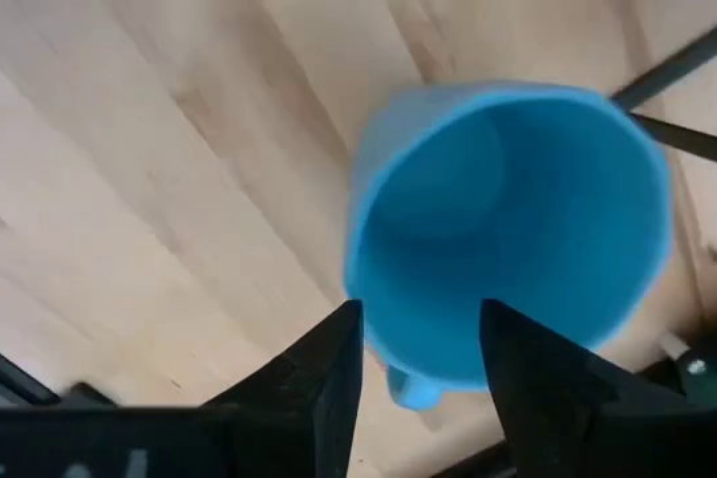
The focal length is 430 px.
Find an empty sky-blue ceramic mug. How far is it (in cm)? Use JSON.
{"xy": [509, 227], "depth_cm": 18.7}
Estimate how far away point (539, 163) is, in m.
0.169
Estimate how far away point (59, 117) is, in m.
0.167
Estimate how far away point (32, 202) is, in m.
0.178
